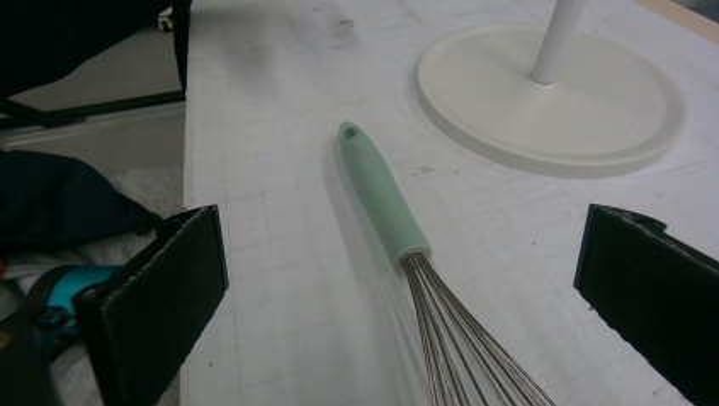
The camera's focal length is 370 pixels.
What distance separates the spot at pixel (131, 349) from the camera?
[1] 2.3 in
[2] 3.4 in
1
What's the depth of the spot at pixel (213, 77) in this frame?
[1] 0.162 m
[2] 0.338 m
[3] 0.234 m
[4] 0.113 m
2
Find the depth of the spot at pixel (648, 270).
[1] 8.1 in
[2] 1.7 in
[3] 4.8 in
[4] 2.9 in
4
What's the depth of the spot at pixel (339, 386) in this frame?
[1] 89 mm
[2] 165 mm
2
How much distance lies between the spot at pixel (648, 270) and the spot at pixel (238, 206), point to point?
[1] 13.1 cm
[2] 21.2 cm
2
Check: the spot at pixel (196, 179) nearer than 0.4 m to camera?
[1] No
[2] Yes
2
